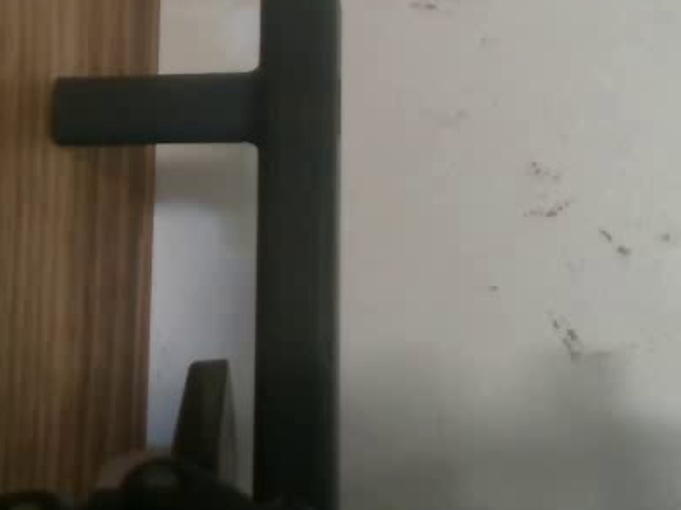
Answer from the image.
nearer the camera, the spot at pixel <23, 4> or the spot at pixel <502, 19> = spot at pixel <23, 4>
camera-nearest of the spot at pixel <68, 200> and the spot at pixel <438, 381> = spot at pixel <68, 200>
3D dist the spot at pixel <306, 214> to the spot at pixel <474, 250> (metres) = 0.071
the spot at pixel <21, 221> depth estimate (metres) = 0.187
